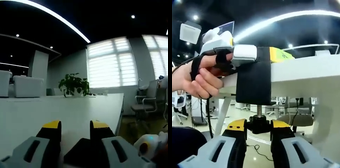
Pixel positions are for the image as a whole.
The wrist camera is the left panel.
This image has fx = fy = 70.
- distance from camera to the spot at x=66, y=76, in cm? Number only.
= 102.4
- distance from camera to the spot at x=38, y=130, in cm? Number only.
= 11.4
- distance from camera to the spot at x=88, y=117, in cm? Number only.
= 21.9
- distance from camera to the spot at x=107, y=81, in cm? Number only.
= 242.5
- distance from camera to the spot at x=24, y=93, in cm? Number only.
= 62.8
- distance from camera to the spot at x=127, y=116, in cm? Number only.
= 190.5
